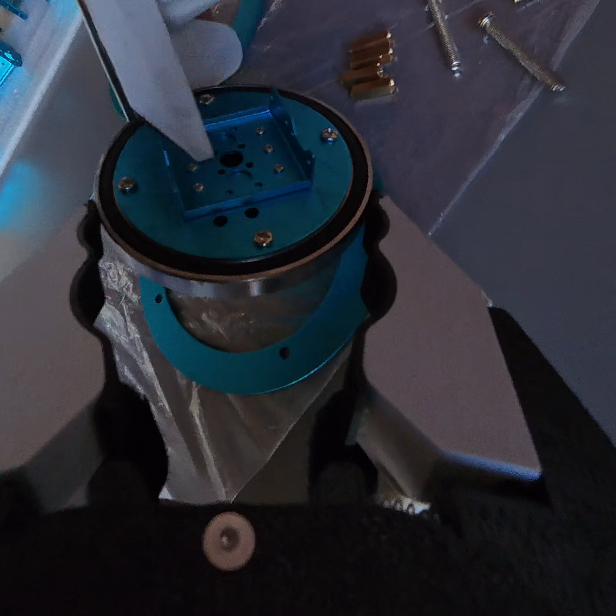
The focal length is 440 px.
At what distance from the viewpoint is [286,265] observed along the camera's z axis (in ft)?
0.40

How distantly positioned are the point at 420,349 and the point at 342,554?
0.131 ft

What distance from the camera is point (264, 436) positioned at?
0.543 feet

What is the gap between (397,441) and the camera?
74 mm

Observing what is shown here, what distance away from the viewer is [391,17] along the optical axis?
0.16 metres

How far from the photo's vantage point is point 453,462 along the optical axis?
0.229 feet

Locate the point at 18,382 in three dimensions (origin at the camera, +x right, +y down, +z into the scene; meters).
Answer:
(-0.048, 0.012, 0.069)

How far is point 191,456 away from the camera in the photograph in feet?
0.59

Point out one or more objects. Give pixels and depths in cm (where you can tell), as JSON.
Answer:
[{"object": "blue square bracket", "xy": [247, 168], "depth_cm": 13.4}, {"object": "round teal bearing assembly", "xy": [233, 196], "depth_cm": 12.9}, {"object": "teal ring plate", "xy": [247, 365]}]

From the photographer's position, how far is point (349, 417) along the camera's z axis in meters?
0.15

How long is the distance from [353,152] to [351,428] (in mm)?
88

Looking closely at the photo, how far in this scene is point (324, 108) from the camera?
0.481 feet

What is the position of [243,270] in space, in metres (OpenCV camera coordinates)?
(-0.019, -0.011, 0.121)
